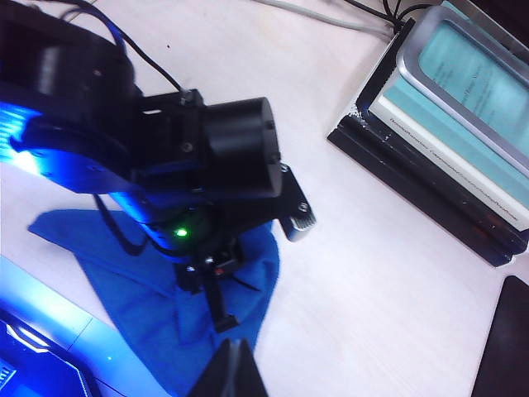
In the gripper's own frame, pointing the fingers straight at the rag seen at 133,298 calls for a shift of 12.4 cm to the left and 18.7 cm down.
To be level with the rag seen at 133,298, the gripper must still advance 19.0 cm.
